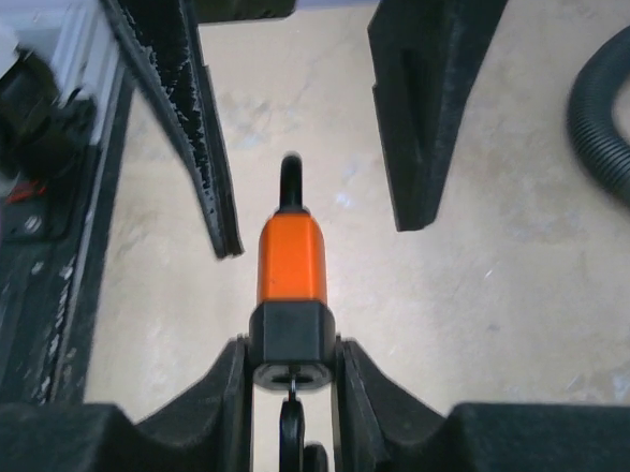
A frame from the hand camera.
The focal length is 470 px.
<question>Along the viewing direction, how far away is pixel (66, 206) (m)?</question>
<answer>Roughly 0.493 m</answer>
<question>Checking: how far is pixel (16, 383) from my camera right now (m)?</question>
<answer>Roughly 0.409 m</answer>
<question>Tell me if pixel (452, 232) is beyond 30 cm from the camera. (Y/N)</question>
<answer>Y</answer>
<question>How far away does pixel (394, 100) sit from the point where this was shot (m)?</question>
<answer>Roughly 0.150 m</answer>
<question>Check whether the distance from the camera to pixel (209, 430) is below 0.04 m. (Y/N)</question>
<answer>N</answer>
